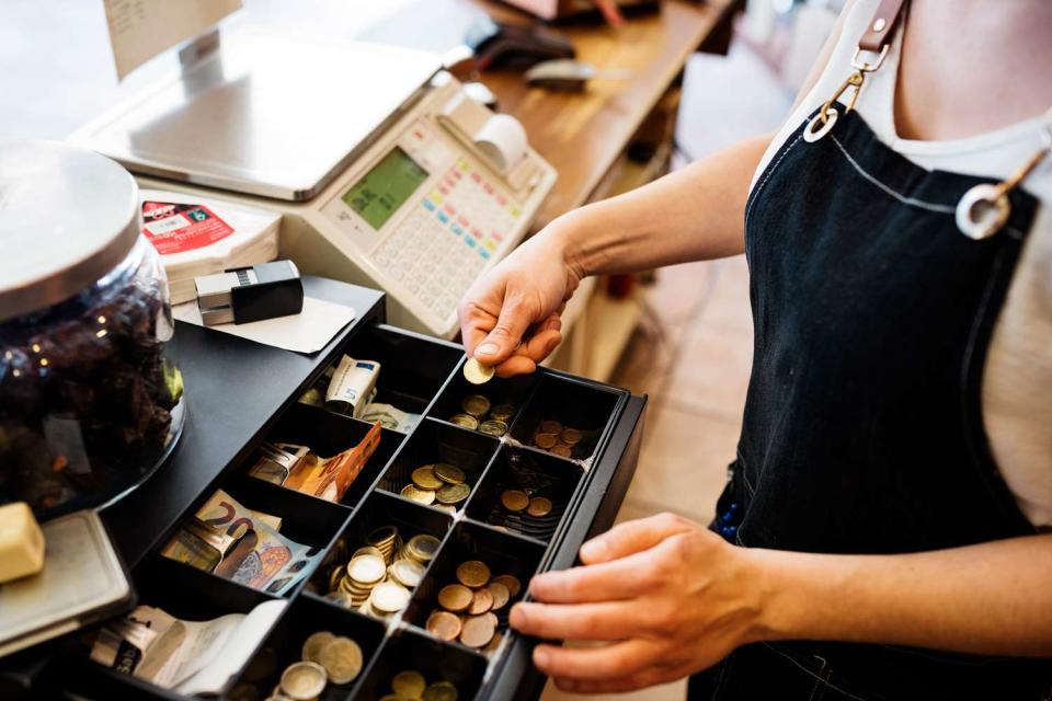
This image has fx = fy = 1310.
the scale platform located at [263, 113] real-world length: 335 mm
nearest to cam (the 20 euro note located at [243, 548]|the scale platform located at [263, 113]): the 20 euro note
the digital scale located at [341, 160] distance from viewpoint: 1120 mm
